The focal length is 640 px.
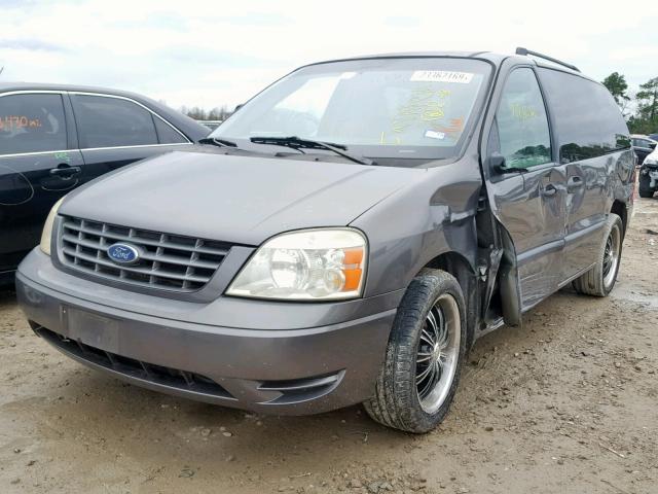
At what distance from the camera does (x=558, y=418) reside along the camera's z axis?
311cm

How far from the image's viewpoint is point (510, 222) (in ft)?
10.8

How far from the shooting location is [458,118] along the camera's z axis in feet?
10.5

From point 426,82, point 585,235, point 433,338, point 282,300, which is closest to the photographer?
point 282,300

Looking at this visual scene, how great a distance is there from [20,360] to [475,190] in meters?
2.65

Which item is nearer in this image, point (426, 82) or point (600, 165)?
point (426, 82)

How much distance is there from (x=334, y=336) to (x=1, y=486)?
138 centimetres

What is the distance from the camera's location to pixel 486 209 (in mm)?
3105

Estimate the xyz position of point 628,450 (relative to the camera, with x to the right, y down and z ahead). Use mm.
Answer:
(1330, 901, 2838)

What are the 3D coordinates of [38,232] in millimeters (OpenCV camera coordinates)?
(-2037, -105, 4484)

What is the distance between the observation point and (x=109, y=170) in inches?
191

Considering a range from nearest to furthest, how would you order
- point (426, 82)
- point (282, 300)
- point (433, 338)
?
point (282, 300), point (433, 338), point (426, 82)

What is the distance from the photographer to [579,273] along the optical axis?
14.9ft

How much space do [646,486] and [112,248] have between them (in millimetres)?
2321

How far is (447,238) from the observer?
2.80m

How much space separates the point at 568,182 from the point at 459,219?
1457 millimetres

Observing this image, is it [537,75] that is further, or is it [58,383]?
[537,75]

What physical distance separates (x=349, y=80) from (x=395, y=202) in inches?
56.3

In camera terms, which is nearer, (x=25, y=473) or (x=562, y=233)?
(x=25, y=473)

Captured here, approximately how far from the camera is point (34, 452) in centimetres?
263

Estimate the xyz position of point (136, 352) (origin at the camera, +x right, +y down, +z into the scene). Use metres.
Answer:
(-0.71, 0.39, 2.36)

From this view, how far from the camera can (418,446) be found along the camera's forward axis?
2783 millimetres

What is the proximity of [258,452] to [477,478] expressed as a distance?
35.6 inches
